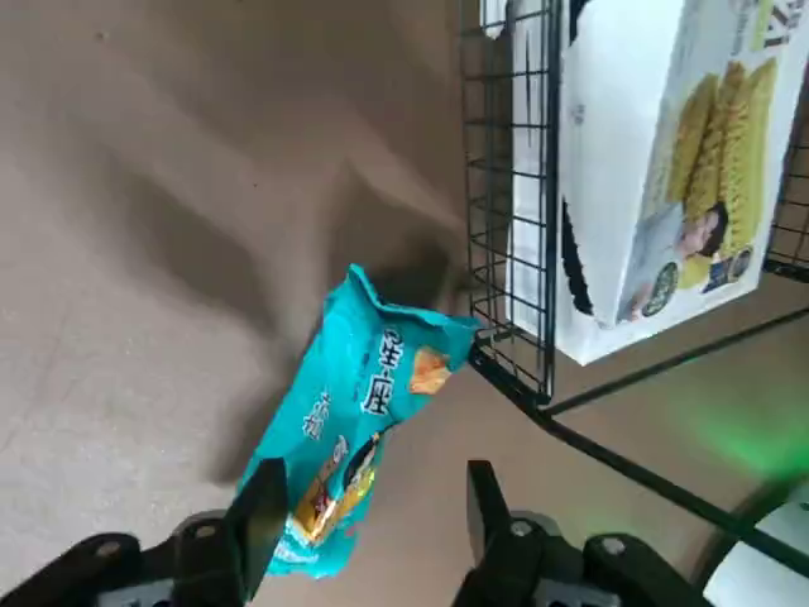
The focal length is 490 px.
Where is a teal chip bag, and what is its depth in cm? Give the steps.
Pixel: (377, 359)
Endpoints: (280, 574), (406, 308)
Size in the image = √((406 − 280)² + (574 − 308)²) = 294 px
Physical size ≈ 9.7 cm
Distance = focal length × physical size / size in the image = 490 × 9.7 / 294 = 16.2 cm
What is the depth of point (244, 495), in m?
0.122
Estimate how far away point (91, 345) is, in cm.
14.8
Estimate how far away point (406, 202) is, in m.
0.173
